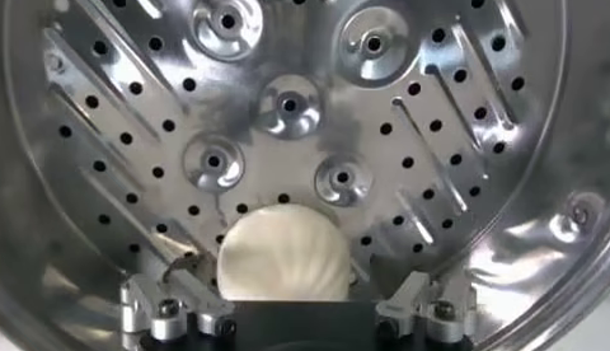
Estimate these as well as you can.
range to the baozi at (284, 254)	23.0 cm
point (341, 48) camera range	20.6 cm
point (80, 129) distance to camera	21.0 cm
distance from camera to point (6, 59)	18.8 cm
